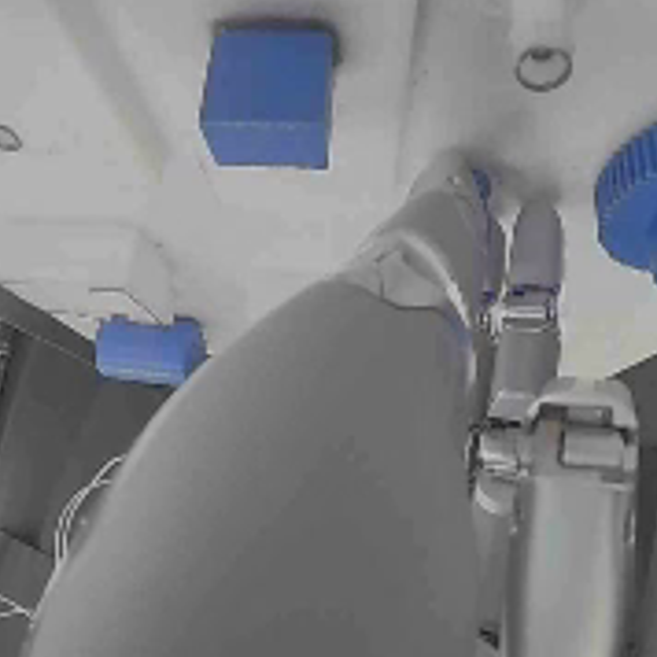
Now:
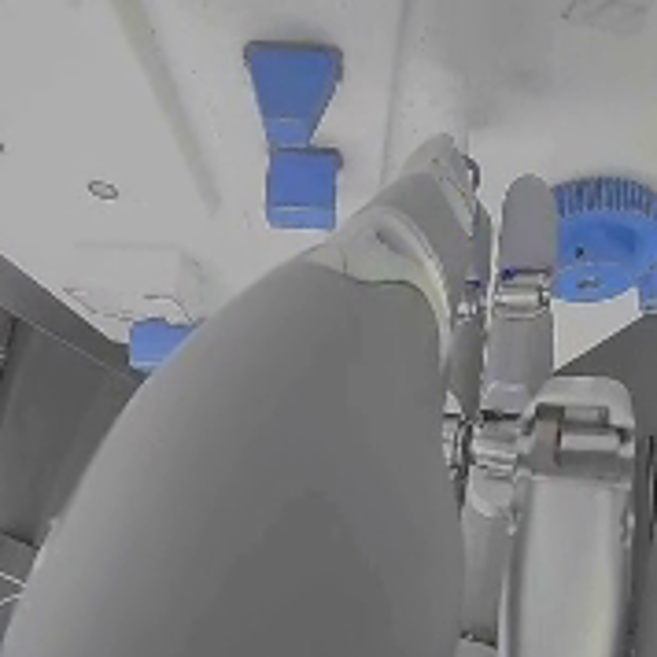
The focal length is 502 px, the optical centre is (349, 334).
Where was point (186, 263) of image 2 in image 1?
[144, 246]
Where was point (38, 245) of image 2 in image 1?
out of view
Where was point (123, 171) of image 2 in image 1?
[17, 102]
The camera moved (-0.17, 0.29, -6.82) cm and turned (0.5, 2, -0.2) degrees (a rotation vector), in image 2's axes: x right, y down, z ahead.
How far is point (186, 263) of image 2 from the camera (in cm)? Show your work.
Match in image 1: (144, 246)
Lens distortion: too large to triangulate
Estimated depth ≈ 24.8 cm
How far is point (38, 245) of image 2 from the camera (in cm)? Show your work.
Match in image 1: out of view, so can't triangulate
Estimated depth ≈ 24.3 cm
